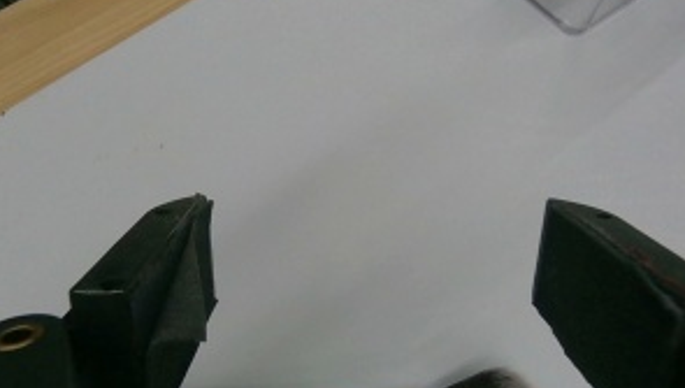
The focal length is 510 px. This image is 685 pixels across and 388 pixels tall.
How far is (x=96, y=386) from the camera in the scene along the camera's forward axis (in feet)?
0.230

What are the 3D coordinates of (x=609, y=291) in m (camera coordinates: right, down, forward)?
(0.042, 0.016, 0.081)

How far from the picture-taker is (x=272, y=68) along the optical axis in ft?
0.900

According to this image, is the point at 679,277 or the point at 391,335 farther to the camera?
the point at 391,335

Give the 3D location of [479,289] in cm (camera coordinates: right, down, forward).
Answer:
(6.0, 4.2, 22.1)

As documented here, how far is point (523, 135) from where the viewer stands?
25.3 centimetres

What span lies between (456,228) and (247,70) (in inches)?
5.48

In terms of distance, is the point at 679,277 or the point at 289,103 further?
the point at 289,103

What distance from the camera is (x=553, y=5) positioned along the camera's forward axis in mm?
282

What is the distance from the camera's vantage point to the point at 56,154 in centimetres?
25.4

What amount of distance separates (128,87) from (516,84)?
0.678 ft

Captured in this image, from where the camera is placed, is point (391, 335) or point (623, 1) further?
point (623, 1)

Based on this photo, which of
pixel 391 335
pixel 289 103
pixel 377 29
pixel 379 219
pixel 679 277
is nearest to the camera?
pixel 679 277

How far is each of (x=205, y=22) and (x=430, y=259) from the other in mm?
186

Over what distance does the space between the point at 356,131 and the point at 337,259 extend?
68mm

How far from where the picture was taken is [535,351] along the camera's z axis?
20.9 centimetres

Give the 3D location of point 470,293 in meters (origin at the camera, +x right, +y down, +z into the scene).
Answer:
(0.055, 0.044, 0.220)

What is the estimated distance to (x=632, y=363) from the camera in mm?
76

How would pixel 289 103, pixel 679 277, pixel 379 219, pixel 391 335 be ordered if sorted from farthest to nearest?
pixel 289 103 > pixel 379 219 > pixel 391 335 > pixel 679 277

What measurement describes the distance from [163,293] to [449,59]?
0.231 metres

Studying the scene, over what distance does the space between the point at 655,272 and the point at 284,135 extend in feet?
0.661

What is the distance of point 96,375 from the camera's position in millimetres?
70

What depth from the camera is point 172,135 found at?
25.7 cm
